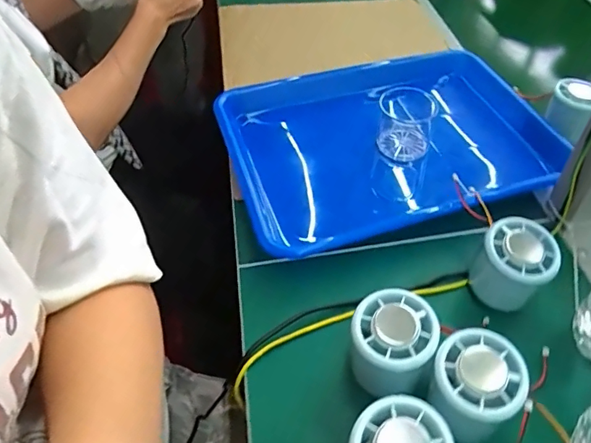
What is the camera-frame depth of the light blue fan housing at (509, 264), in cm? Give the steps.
Edges: (476, 297), (545, 228)
True size across the line of sight: about 7.7 cm
Size in pixels = sqrt((545 - 476)^2 + (297 - 228)^2) = 98 px
Focal length: about 480 px
Distance from the camera = focal length * true size / size in pixels = 480 * 7.7 / 98 = 37.7 cm
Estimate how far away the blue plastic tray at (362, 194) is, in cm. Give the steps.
Edges: (253, 233), (568, 142)
True size across the line of sight: about 35.3 cm
Size in pixels = sqrt((568 - 253)^2 + (233 - 142)^2) = 328 px
Distance from the camera = focal length * true size / size in pixels = 480 * 35.3 / 328 = 51.7 cm
